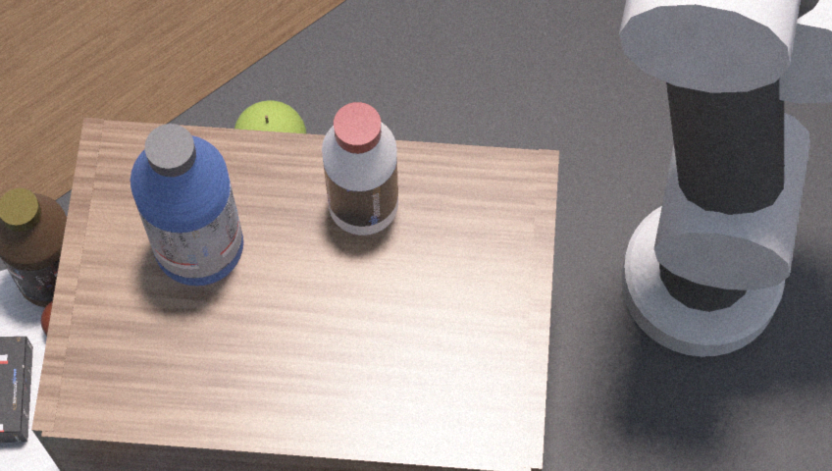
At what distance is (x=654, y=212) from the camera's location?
1456mm

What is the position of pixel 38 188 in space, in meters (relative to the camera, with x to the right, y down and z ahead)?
(-0.520, -0.064, 2.493)

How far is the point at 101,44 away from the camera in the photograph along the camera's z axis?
2.580m

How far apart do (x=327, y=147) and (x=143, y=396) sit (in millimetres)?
208

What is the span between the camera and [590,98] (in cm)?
153.3

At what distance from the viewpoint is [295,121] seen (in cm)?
147.4

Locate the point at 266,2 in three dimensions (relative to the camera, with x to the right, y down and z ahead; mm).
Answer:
(-215, -335, 2606)

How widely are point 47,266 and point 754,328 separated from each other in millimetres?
550

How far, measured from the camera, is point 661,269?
1.422 meters

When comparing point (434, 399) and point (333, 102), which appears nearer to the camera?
point (434, 399)

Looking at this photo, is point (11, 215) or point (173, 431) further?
point (11, 215)

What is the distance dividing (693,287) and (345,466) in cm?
33.6

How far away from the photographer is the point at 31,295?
1.440 m

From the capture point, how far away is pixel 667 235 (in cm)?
127.1

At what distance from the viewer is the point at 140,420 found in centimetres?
119.5

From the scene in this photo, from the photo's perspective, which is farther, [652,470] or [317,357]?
[652,470]

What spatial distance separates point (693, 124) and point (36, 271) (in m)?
0.534
